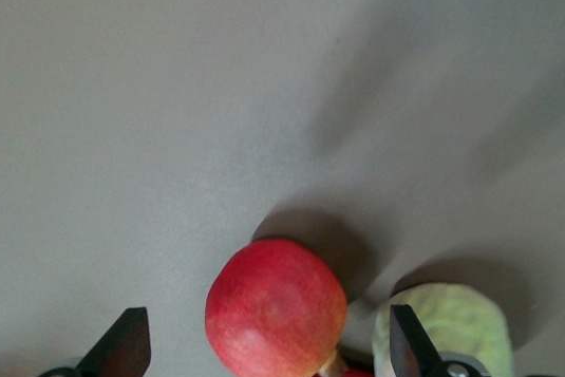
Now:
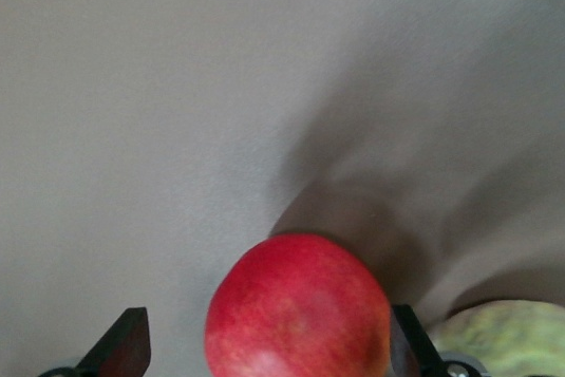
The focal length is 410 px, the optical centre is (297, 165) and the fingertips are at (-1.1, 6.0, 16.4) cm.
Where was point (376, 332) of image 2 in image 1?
[330, 311]
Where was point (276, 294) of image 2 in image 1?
[256, 289]
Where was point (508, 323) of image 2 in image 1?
[426, 301]
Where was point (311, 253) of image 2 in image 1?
[281, 256]
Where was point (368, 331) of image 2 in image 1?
[323, 311]
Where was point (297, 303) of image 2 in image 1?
[271, 294]
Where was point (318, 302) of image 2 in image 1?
[286, 293]
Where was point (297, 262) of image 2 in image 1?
[271, 263]
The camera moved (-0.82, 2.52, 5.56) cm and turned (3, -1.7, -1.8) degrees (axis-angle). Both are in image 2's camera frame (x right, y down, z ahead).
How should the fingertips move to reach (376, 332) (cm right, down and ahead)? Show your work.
Same point in image 1: (330, 311)
Lens distortion: small
Corrected for the turn = (330, 311) rotated by (-3, 1.7, 1.8) degrees = (338, 337)
Parallax in x = 338 - 376 = -38 px
Pixels from centre = 338 - 297 = 41 px
Depth = (focal length * move right - pixels from centre * move ahead) / parallax = (410 * (-0.82) - 41 * 5.56) / (-38) = (-336.2 - 227.96) / (-38) = -564.16 / (-38) = 14.8 cm
Right of the camera = (x - centre x) * depth / focal length = (376 - 297) * 14.8 / 410 = 2.9 cm
Down from the camera = (y - centre y) * depth / focal length = (332 - 165) * 14.8 / 410 = 6.0 cm
From the fingertips = (right, down, depth) - fingertips = (2.9, 6.0, 14.8) - (-1.1, 6.0, 16.4) = (4.0, 0.0, -1.6) cm
If I closed now, would that point be between the fingertips? maybe
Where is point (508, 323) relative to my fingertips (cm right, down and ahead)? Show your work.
Same point in image 1: (426, 301)
Lens distortion: small
Corrected for the turn = (426, 301) rotated by (-3, 1.7, 1.8) degrees = (437, 331)
Parallax in x = 437 - 508 = -71 px
Pixels from centre = 437 - 297 = 140 px
Depth = (focal length * move right - pixels from centre * move ahead) / parallax = (410 * (-0.82) - 140 * 5.56) / (-71) = (-336.2 - 778.4) / (-71) = -1114.6 / (-71) = 15.7 cm
Right of the camera = (x - centre x) * depth / focal length = (508 - 297) * 15.7 / 410 = 8.1 cm
Down from the camera = (y - centre y) * depth / focal length = (323 - 165) * 15.7 / 410 = 6.1 cm
From the fingertips = (right, down, depth) - fingertips = (8.1, 6.1, 15.7) - (-1.1, 6.0, 16.4) = (9.2, 0.1, -0.7) cm
If I closed now, would that point be between the fingertips? no
